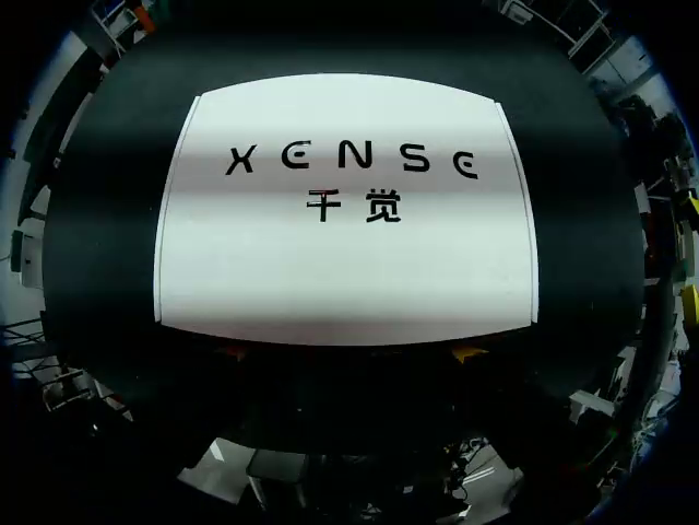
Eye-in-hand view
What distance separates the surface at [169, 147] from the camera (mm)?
131 mm

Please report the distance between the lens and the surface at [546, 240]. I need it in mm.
132 mm

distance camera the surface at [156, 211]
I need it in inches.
4.9 in

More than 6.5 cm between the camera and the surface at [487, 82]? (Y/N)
Y

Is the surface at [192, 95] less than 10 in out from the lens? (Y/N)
Y

